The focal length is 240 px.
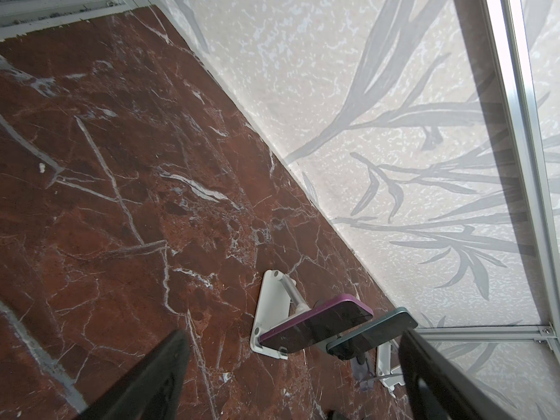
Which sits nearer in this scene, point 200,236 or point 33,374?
point 33,374

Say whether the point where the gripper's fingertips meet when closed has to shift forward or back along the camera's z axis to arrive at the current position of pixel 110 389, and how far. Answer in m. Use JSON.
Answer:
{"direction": "back", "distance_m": 0.026}

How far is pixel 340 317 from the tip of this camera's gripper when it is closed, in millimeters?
214

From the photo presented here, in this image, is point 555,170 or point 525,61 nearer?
point 525,61

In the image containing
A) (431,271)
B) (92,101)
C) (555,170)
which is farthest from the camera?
(431,271)

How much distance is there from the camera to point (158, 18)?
0.375 m

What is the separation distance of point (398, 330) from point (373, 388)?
24.2 centimetres

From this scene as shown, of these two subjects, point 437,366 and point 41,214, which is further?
point 41,214

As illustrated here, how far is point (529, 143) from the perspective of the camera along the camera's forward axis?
348 mm

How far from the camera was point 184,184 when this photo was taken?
32.7 cm

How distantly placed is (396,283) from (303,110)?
1.920 feet

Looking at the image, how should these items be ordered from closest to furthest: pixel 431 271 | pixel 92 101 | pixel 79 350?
pixel 79 350 → pixel 92 101 → pixel 431 271

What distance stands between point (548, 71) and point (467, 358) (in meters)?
0.805

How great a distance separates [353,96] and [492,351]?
2.856ft

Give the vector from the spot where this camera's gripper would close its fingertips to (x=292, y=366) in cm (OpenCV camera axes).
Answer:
(1.6, 18.1, 27.8)

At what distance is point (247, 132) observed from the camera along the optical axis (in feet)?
1.485

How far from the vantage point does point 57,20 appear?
0.274m

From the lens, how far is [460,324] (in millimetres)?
779

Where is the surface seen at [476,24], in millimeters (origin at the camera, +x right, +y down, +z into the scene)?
(272, -240, 308)

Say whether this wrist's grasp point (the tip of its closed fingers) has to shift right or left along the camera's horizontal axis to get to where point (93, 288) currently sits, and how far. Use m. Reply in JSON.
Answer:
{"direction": "left", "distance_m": 0.177}

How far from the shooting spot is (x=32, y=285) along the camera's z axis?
20.3 centimetres

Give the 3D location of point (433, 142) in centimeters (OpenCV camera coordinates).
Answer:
(29.0, -11.9, 42.6)

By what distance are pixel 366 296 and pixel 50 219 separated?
626 mm

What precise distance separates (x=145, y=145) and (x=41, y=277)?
0.531ft

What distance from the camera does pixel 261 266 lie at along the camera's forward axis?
384 mm

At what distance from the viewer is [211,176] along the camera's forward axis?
36.3 cm

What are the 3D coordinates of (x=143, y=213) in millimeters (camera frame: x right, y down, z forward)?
(-155, 4, 279)
